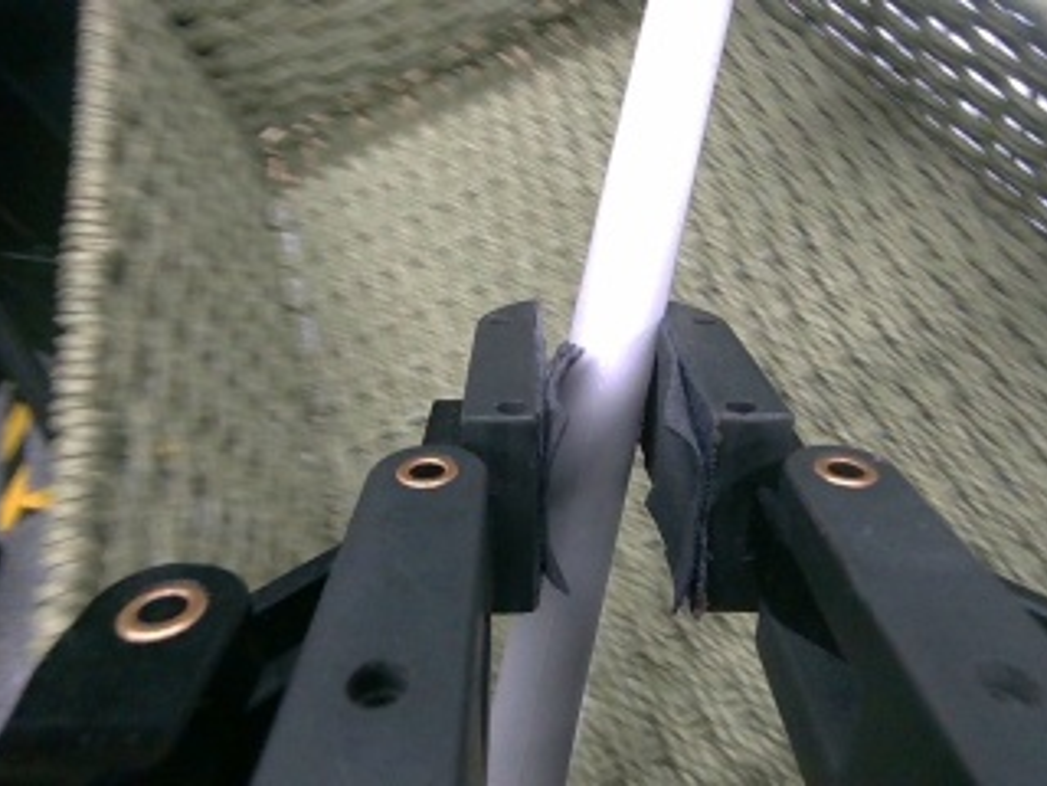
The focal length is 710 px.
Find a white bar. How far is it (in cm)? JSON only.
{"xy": [629, 270], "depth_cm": 10.5}
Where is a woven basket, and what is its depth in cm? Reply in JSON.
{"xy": [966, 237], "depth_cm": 24.5}
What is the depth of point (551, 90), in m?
0.332
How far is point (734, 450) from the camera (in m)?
0.082
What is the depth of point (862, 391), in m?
0.224
